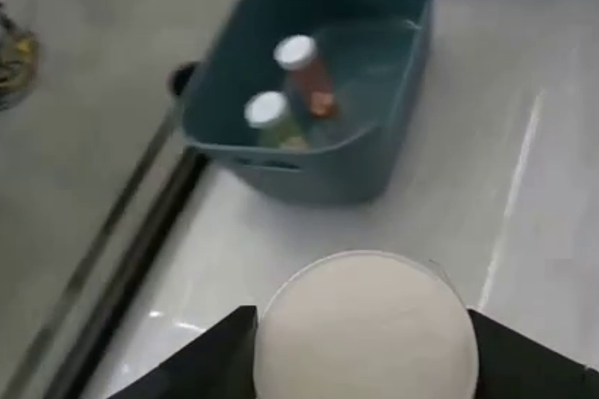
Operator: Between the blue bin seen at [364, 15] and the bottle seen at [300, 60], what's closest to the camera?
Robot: The bottle.
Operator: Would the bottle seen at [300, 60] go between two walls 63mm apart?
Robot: Yes.
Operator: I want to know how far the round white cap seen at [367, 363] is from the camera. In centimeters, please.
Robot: Approximately 9.4cm.
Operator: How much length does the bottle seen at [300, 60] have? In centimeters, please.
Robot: Approximately 6.7cm.
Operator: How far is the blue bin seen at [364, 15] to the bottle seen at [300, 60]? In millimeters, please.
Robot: Approximately 111mm.
